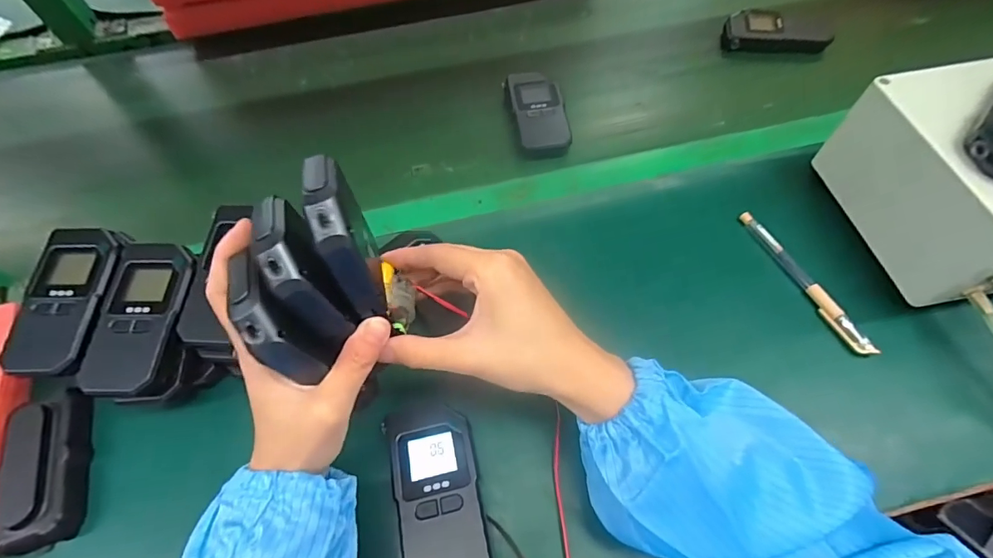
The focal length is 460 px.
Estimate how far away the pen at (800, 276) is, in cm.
38.6
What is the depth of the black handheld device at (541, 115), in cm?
50.1
